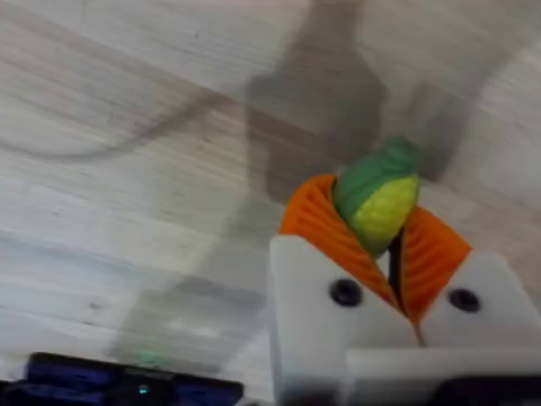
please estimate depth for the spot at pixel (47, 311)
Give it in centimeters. 28.4
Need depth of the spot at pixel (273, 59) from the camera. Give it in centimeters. 18.6
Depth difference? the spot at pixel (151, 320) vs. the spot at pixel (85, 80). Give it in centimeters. 11.0
